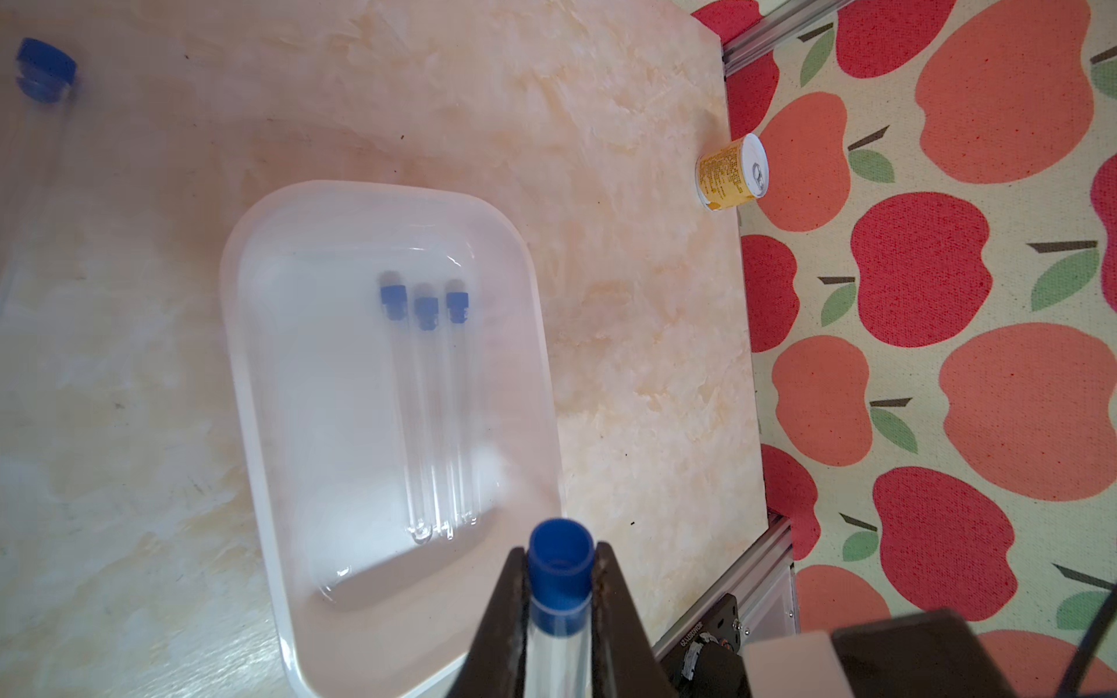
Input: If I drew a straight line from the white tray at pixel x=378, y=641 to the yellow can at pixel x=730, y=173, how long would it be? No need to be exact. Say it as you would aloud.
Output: Fifty-six centimetres
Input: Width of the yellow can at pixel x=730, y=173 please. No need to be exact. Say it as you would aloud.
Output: Nine centimetres
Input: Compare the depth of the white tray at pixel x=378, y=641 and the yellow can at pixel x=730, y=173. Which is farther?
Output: The yellow can
